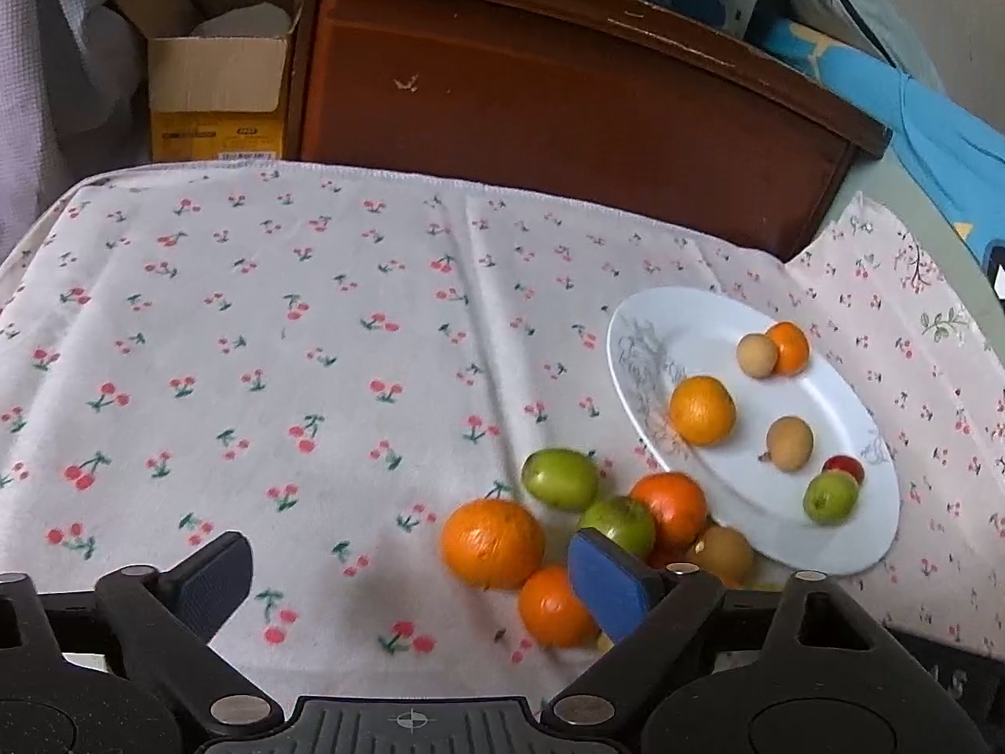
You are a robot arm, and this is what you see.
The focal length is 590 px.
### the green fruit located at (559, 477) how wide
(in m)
0.030

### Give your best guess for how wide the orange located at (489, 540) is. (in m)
0.034

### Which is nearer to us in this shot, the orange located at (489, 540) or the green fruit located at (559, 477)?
orange

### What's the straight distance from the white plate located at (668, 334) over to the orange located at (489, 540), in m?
0.198

